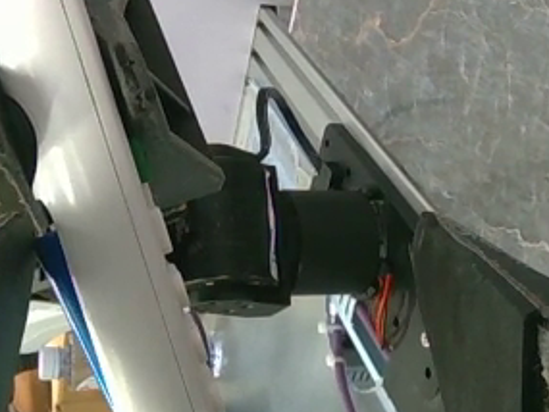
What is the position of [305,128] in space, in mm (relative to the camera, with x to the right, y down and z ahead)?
(24, -62, 596)

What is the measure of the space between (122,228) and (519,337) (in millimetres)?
70

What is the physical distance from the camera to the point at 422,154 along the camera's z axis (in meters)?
0.43

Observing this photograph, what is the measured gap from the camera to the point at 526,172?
34.8 cm

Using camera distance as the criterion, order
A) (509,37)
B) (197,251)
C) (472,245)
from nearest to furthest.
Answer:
(472,245), (509,37), (197,251)

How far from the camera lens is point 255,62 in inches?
28.11

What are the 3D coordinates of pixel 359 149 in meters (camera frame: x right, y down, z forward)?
(0.055, -0.038, 0.495)

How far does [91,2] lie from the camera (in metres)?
0.17

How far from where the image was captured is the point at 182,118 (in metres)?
0.21

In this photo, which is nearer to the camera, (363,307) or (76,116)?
(76,116)

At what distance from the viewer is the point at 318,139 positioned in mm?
570

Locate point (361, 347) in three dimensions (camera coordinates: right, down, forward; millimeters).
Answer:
(56, 91, 502)

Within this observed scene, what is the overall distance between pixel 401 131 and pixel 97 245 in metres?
0.34

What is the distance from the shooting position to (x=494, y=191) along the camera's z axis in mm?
371

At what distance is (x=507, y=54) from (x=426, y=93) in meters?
0.07

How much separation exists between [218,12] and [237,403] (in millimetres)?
375

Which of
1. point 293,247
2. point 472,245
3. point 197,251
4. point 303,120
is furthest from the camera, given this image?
point 303,120

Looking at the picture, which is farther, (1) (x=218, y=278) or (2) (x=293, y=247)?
(2) (x=293, y=247)

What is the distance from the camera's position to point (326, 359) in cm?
54.9

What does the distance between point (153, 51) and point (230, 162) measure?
179 mm

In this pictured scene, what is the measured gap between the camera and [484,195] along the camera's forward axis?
378 mm

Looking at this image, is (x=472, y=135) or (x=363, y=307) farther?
(x=363, y=307)

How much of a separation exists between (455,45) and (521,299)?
1.044 ft
